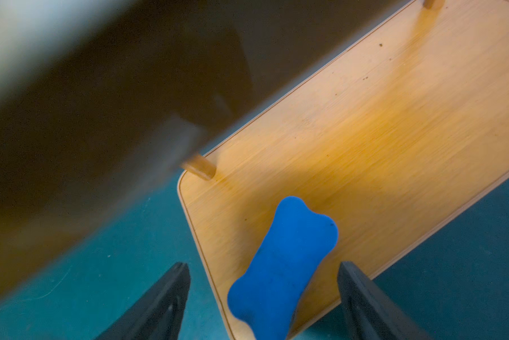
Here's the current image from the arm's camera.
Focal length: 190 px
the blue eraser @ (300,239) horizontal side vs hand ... Right.
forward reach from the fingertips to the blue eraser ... 1.8 centimeters.
